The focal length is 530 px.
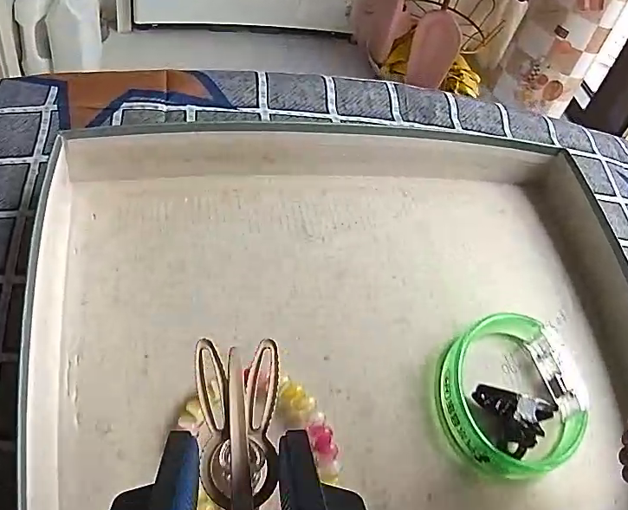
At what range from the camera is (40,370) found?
0.18 metres

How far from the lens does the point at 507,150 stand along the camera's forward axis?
30.2 centimetres

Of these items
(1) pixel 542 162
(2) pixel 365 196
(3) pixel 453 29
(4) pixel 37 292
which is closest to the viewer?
(4) pixel 37 292

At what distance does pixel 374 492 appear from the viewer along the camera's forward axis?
0.20 meters

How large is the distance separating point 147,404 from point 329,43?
137.0cm

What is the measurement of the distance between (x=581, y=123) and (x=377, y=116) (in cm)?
107.8

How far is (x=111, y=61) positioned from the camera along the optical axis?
120.5 centimetres

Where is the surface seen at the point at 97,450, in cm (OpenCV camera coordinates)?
(-8.2, 7.5, 18.3)

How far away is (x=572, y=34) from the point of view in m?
0.88

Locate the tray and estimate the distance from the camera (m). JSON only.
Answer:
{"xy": [304, 150], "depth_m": 0.274}

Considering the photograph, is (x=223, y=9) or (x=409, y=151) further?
(x=223, y=9)

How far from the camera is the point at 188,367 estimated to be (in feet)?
0.69

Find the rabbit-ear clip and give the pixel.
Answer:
(236, 410)

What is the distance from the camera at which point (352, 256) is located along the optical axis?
10.29 inches

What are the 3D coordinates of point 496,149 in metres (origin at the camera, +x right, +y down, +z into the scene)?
(0.108, -0.063, 0.299)

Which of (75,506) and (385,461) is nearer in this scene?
(75,506)

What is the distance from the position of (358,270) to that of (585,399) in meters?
0.13

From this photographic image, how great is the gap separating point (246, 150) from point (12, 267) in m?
0.13

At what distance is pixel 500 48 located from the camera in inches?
51.15
